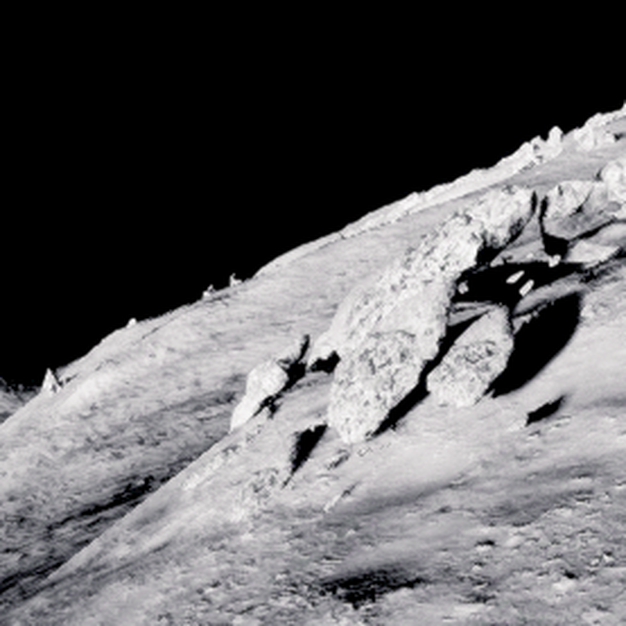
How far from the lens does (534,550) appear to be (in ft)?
10.6

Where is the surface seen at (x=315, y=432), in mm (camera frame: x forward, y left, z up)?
(7175, -1, -1142)

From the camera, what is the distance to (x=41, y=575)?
11.6 m

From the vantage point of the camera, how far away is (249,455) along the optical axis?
7.83 meters

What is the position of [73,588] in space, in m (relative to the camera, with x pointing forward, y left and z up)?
(7.44, 2.42, -2.73)

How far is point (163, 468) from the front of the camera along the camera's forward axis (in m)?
32.0

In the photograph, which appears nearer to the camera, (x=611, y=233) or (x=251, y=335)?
(x=611, y=233)

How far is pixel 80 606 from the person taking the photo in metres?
6.07

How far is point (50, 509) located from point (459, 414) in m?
34.7

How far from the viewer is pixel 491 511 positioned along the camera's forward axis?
388 centimetres

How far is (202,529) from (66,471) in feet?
151

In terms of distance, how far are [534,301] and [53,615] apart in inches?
206

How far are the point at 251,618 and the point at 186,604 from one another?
3.07 feet

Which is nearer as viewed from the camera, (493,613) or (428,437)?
(493,613)

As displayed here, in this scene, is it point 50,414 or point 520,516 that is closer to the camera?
point 520,516

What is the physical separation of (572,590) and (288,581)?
1.79 m

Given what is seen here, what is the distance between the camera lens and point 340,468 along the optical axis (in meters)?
5.90

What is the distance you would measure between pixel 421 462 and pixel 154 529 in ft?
12.6

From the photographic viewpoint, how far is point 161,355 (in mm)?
75611

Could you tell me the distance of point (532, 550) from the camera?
3.25 metres

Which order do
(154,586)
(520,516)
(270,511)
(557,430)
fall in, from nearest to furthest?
(520,516) < (557,430) < (154,586) < (270,511)

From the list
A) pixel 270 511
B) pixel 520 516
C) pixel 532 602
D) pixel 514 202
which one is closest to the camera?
pixel 532 602

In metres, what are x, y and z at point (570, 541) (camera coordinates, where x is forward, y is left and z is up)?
(3.18, -1.06, -0.94)
